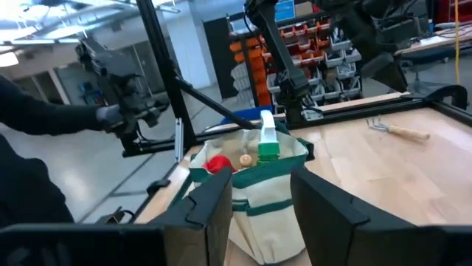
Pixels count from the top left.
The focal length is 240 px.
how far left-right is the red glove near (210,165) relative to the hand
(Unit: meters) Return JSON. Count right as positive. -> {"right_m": -0.049}
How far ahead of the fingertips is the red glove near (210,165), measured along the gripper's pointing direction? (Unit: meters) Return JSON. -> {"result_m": 0.207}
